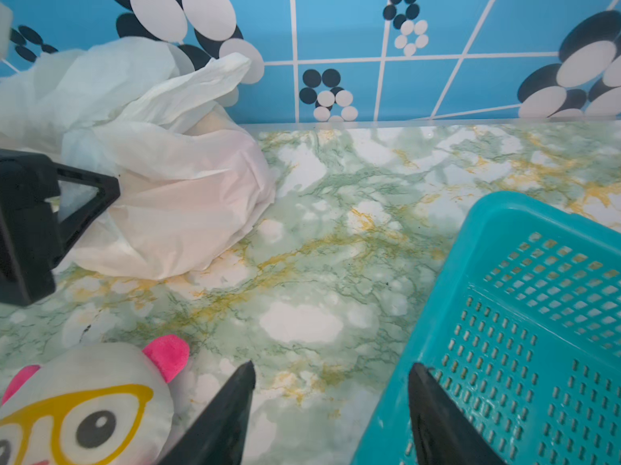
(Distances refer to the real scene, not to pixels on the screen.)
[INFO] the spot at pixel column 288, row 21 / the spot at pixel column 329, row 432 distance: 0.391 metres
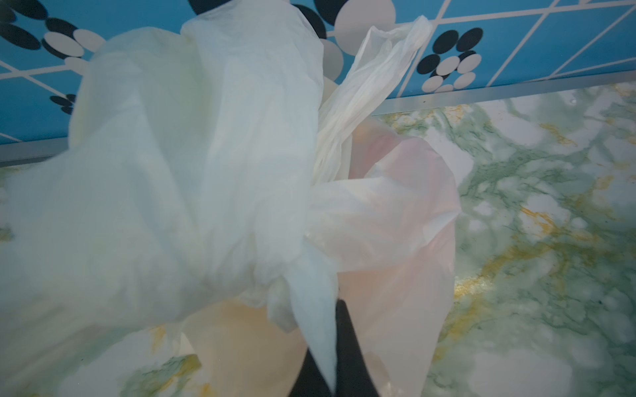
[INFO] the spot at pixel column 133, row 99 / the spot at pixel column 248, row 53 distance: 0.037 metres
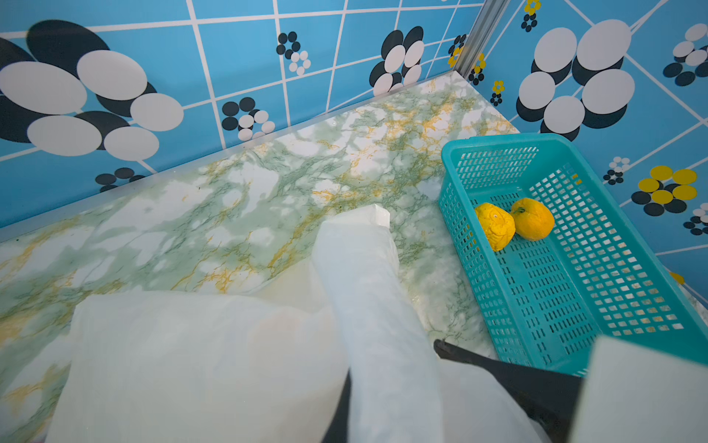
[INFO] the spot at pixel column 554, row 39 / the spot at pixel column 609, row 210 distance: 0.357 metres
